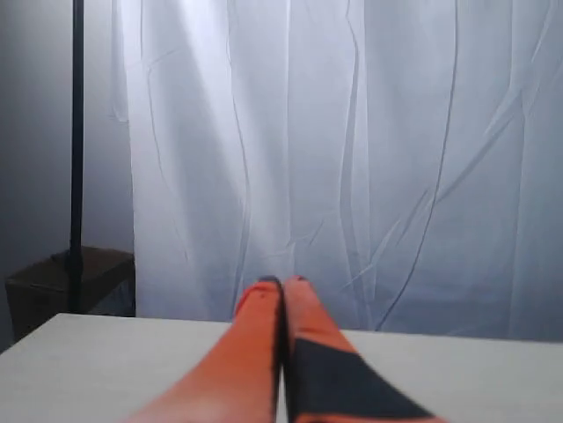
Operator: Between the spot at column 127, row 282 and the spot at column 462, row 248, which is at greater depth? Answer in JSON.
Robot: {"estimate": "spot at column 127, row 282"}
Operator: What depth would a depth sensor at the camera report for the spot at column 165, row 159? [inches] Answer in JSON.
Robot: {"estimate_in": 31.7}
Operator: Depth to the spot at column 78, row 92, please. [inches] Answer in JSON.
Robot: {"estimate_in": 30.6}
